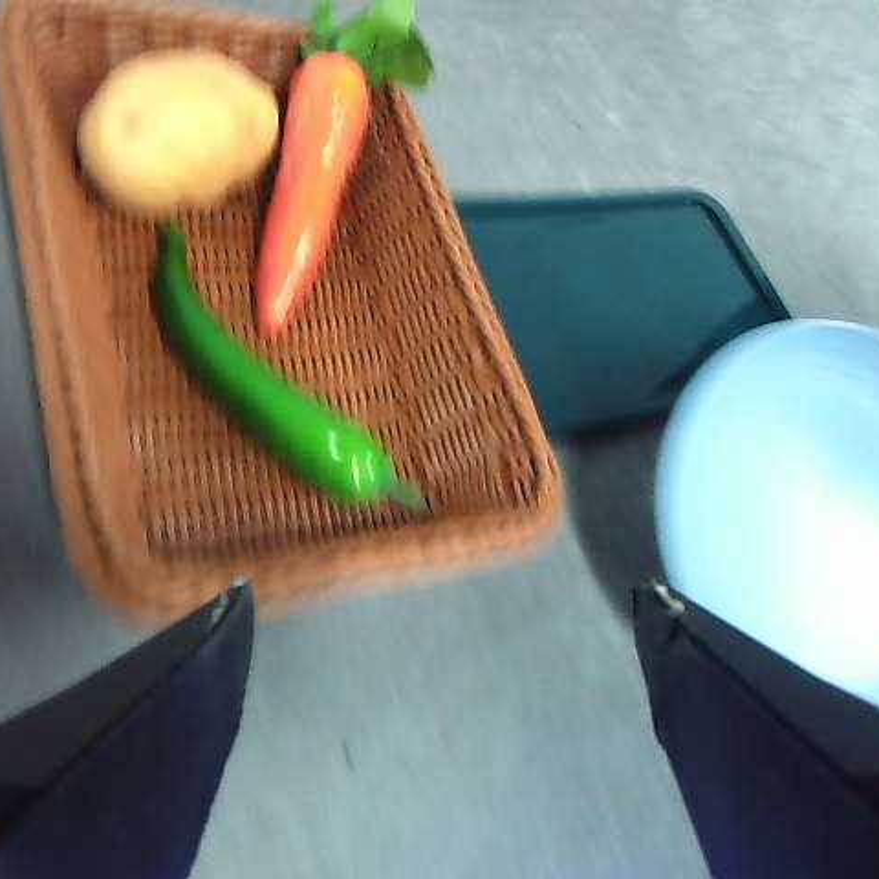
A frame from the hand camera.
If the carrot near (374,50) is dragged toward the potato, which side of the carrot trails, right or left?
right
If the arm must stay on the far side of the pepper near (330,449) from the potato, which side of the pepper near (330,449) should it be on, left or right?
right
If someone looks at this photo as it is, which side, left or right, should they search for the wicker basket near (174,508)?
left
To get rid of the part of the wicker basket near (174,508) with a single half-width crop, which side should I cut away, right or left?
left
